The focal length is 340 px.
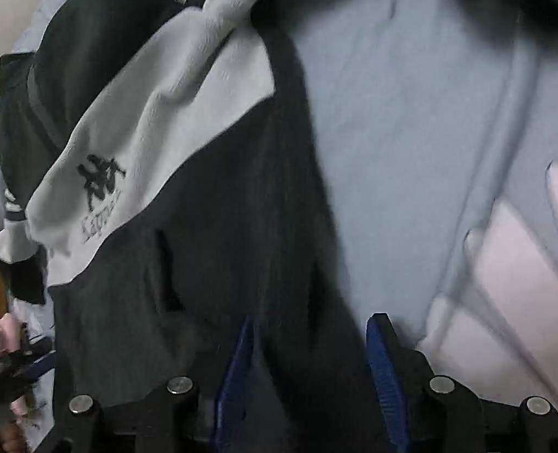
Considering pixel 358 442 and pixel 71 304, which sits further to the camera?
pixel 71 304

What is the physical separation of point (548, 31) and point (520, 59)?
0.077 feet

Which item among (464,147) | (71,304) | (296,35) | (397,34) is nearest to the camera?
(464,147)

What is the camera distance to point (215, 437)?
0.204 feet

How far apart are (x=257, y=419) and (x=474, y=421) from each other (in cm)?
10.2

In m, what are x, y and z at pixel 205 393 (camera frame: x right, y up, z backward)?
(-0.019, -0.042, -0.076)

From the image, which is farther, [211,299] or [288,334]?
[211,299]

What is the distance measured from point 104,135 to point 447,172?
261 millimetres

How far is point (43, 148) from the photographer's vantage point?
271 mm

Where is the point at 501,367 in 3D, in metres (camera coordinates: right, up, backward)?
(0.084, -0.054, -0.099)

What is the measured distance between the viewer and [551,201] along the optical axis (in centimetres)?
8.9

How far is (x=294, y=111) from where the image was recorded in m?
0.16

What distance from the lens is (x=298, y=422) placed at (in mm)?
123

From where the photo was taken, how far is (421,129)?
12.7 cm

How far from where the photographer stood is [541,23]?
0.298ft

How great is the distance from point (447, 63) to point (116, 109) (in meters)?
0.23

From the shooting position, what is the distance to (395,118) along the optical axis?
0.14 metres

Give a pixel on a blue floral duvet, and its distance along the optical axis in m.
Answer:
[500,91], 0.104 m
